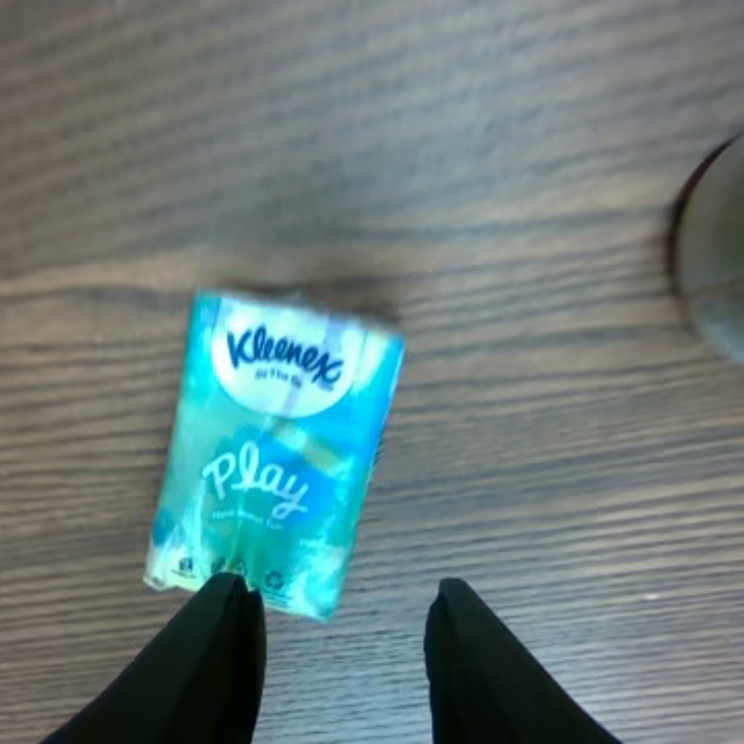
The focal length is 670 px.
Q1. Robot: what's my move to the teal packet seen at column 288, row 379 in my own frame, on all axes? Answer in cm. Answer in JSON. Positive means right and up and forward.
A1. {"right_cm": -1.0, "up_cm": 0.1, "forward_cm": 7.1}

